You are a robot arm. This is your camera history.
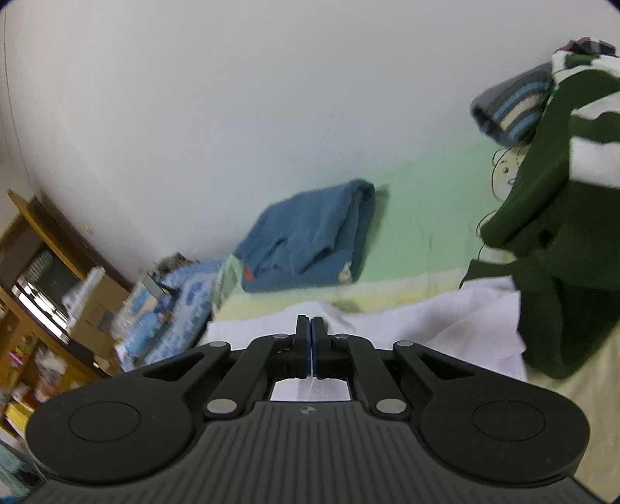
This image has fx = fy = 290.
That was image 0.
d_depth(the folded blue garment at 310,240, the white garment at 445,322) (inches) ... 7.4
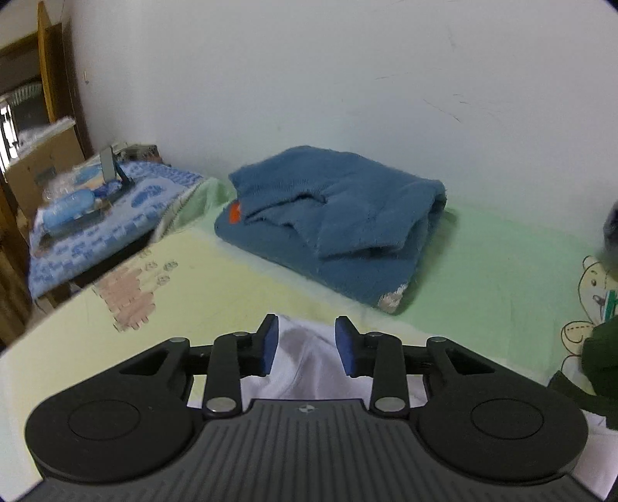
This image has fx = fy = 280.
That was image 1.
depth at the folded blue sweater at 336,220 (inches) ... 9.5
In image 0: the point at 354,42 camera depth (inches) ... 12.9
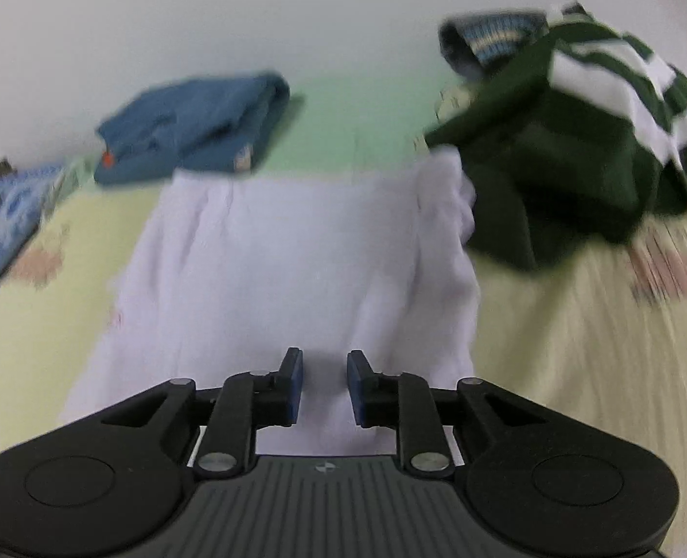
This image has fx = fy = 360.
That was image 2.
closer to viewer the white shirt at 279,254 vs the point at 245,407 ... point at 245,407
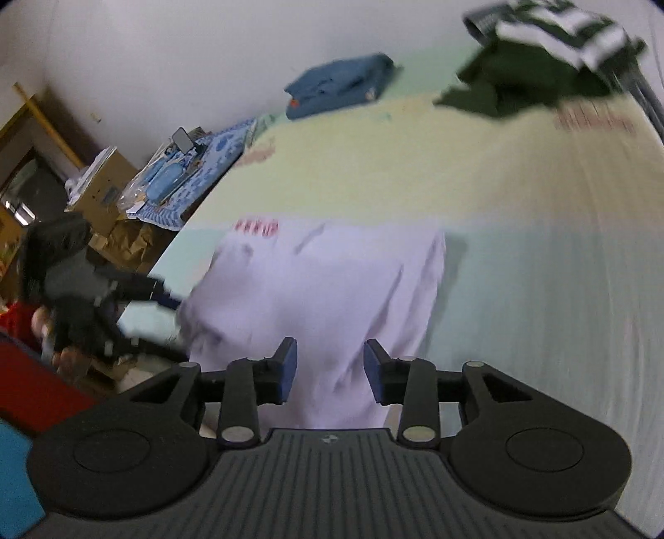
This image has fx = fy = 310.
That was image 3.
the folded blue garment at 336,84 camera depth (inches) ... 23.6
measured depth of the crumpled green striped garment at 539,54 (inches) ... 10.7
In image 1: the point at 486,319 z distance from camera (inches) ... 8.1
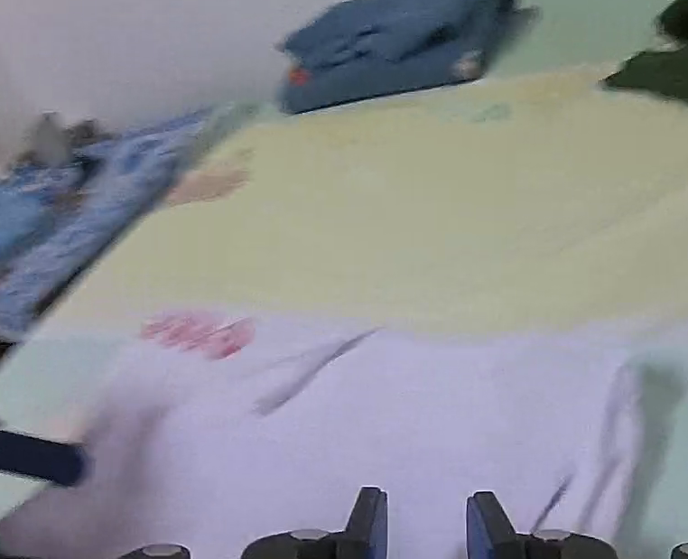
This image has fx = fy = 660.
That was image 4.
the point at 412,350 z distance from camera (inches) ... 9.8
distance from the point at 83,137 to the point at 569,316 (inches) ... 45.4
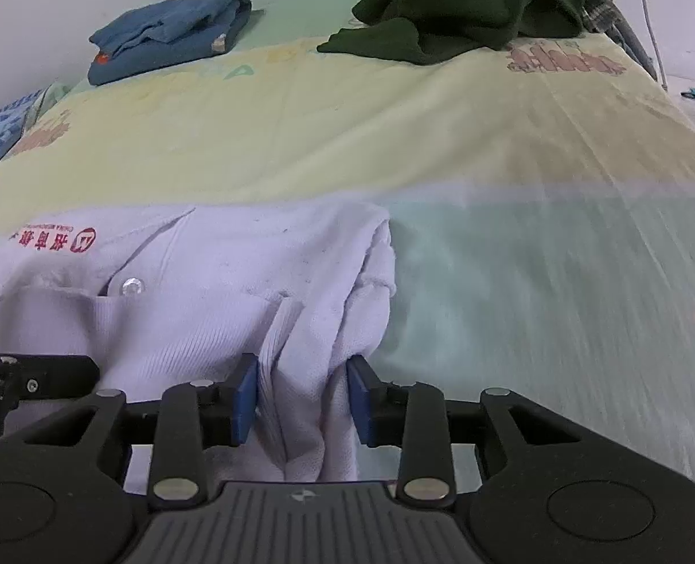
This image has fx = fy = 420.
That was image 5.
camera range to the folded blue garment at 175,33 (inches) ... 17.8
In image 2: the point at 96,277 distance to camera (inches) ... 10.6
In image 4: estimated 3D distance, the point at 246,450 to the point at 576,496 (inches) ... 4.8
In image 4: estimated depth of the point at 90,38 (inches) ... 42.3
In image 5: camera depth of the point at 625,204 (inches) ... 8.3
